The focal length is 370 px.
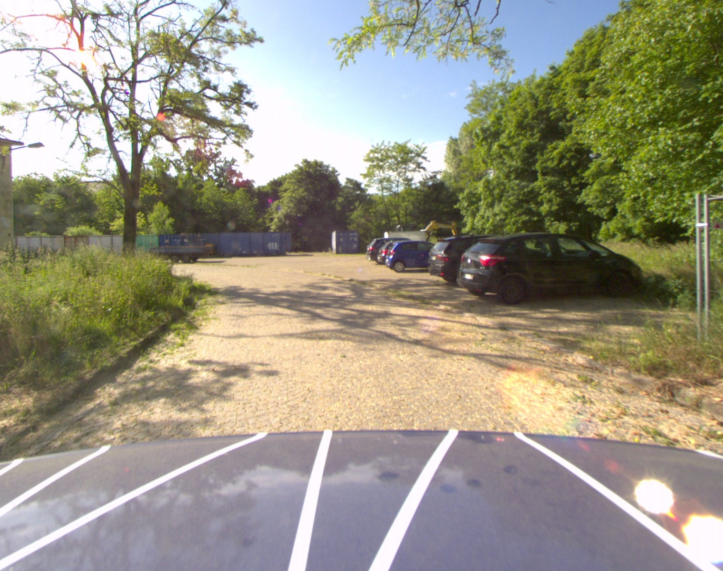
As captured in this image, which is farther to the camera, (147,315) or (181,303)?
(181,303)

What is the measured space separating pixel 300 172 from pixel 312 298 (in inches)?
1750

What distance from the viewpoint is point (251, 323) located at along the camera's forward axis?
7.96 metres

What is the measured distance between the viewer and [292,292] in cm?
1233

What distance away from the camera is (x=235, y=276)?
17.8 metres

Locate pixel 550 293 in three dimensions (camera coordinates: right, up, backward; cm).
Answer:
(433, -14, -913)

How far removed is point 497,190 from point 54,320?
36.5m

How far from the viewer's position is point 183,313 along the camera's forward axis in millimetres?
8583

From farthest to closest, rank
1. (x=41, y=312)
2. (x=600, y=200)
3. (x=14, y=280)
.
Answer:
1. (x=600, y=200)
2. (x=14, y=280)
3. (x=41, y=312)

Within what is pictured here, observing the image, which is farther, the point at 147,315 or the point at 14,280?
the point at 147,315

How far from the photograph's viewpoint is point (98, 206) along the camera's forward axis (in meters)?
54.1

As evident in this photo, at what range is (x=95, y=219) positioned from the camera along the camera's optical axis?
5156cm

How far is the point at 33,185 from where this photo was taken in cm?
5345

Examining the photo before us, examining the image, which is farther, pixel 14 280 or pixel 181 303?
pixel 181 303

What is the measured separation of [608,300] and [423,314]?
4.76 meters

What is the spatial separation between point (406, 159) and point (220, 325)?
52.4 metres

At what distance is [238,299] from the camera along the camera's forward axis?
11.1 meters

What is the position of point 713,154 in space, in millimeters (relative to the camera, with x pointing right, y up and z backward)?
(9715, 3684, -10935)

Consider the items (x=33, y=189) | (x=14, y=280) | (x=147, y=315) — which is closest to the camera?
(x=14, y=280)

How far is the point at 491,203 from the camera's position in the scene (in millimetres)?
35510

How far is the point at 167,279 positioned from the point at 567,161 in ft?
82.8

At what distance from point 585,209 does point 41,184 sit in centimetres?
9008

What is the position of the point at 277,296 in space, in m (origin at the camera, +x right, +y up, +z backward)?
(-2.69, -0.33, -11.52)
